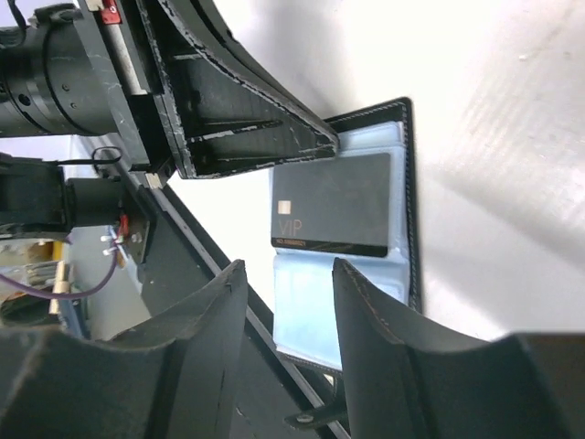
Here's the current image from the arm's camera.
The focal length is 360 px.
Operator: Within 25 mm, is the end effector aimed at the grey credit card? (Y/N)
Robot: N
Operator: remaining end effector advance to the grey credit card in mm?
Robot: approx. 60 mm
